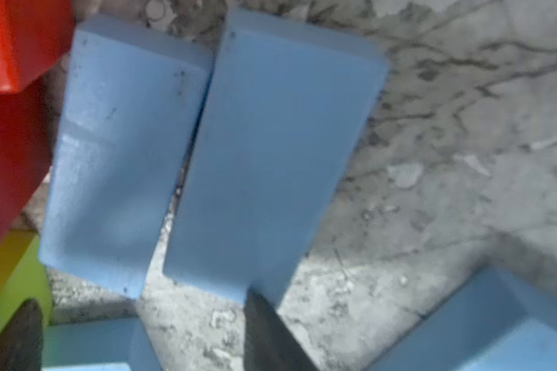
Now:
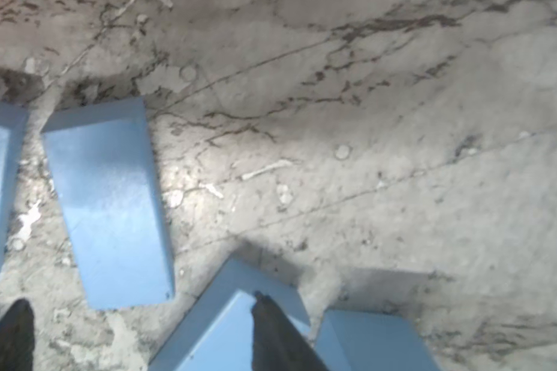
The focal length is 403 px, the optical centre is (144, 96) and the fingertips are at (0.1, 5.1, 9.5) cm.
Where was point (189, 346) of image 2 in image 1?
out of view
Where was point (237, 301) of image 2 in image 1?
[521, 333]
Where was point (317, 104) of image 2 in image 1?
out of view
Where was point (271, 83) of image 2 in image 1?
out of view
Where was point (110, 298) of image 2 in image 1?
[290, 304]
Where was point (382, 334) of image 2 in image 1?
out of view
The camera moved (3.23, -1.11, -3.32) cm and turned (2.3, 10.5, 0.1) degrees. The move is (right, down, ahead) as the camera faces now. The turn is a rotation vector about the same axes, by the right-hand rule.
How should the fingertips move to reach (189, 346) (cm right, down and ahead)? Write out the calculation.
Same point in image 1: out of view, so can't triangulate
Depth by eye ≈ 13.7 cm
Right of the camera ≈ 1.6 cm
Down from the camera ≈ 7.9 cm
From the fingertips = (right, down, depth) - fingertips = (1.6, 7.9, 13.7) - (0.1, 5.1, 9.5) = (1.5, 2.8, 4.2) cm
Between the fingers? no
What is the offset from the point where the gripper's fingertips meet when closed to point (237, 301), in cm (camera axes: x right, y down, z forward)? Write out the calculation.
Same point in image 1: (521, 333)
Lens distortion: small
Without the rotation = (521, 333) rotated by (-2.3, -10.5, -0.1) degrees = (408, 321)
Disparity in x = 408 - 237 = 171 px
Pixels from centre = 408 - 144 = 264 px
Depth = (focal length * move right - pixels from centre * move ahead) / disparity = (403 * 3.23 - 264 * (-3.32)) / 171 = (1301.69 - (-876.48)) / 171 = 2178.17 / 171 = 12.7 cm
Right of the camera ≈ 2.9 cm
Down from the camera ≈ 6.0 cm
From the fingertips = (right, down, depth) - fingertips = (2.9, 6.0, 12.7) - (0.1, 5.1, 9.5) = (2.8, 0.9, 3.2) cm
Between the fingers? no
